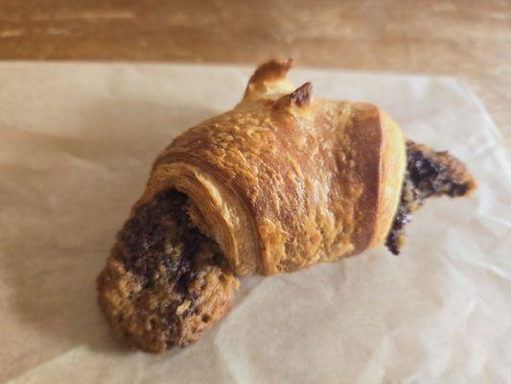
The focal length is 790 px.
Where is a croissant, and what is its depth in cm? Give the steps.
Position in the image: (264, 206)
Endpoints: (100, 290), (402, 134)
Size in pixels = sqrt((402 - 100)**2 + (290 - 134)**2) = 340 px
Actual size ~ 12.0 cm
Distance = focal length * actual size / size in pixels = 790 * 12.0 / 340 = 27.9 cm
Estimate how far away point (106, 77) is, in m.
0.376
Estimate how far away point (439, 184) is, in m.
0.303
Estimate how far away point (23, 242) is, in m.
0.306
